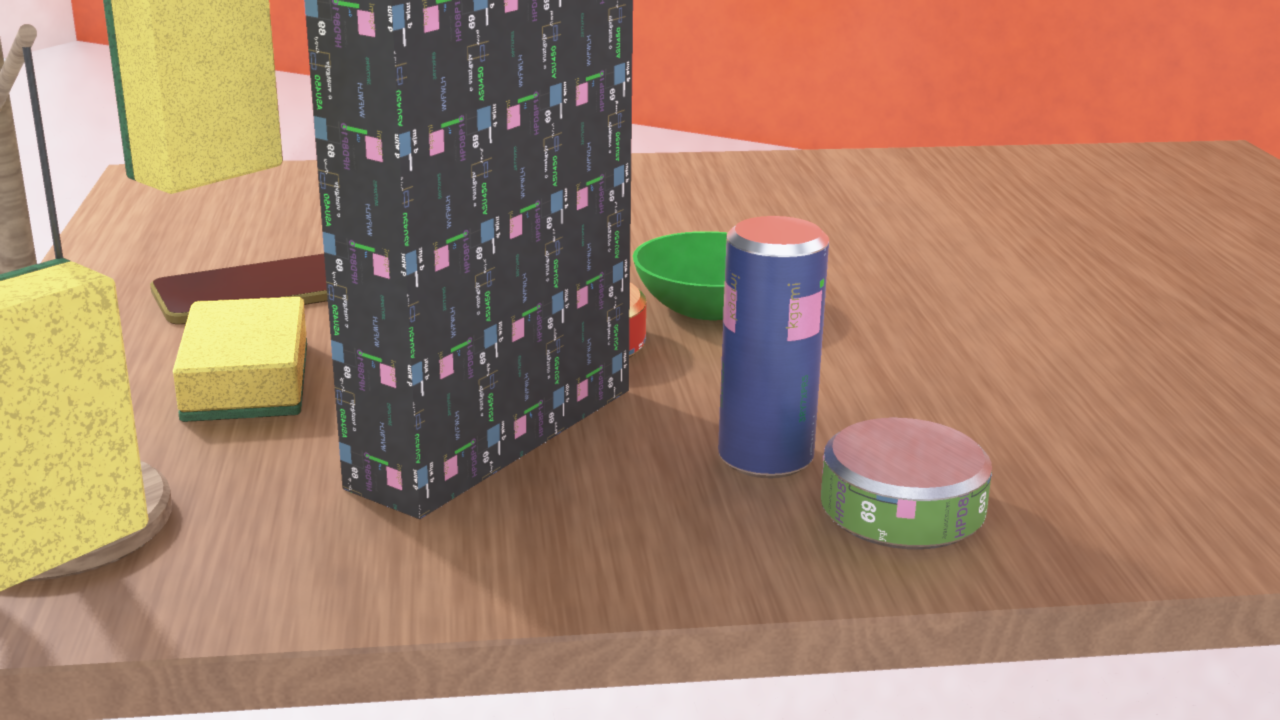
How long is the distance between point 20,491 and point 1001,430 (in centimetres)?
53.8

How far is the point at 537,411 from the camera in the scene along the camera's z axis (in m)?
0.824

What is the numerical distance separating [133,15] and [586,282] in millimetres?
292

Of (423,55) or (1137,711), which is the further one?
(1137,711)

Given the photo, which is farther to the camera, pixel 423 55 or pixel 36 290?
pixel 423 55

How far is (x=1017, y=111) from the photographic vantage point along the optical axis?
3.655 metres

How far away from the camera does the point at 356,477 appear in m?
0.776

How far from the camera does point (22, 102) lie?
428.5cm

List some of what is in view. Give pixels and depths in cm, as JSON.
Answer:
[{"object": "can", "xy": [772, 345], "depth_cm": 76.8}]

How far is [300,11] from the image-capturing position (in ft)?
14.937

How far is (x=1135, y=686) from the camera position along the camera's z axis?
1.826 m

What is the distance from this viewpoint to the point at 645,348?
3.155 ft

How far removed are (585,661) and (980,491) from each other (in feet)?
0.711

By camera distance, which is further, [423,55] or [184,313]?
[184,313]

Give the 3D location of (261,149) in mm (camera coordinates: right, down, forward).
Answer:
(-176, -98, 690)

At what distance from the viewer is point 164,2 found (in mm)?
632

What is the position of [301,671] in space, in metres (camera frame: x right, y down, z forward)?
(-0.150, 0.138, 0.657)

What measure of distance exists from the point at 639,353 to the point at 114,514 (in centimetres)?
43.0
